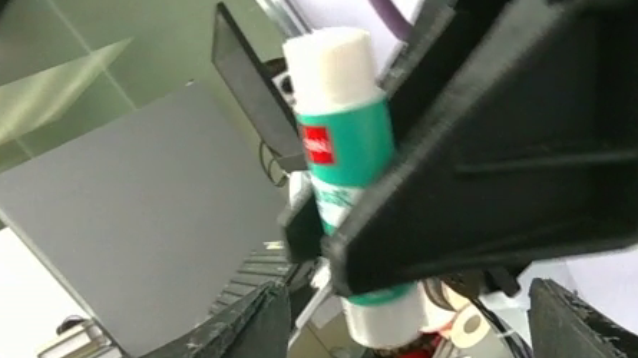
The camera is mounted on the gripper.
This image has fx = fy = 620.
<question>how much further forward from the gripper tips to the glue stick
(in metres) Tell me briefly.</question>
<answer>That'd be 0.02 metres.</answer>
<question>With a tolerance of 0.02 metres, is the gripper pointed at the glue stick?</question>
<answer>nope</answer>
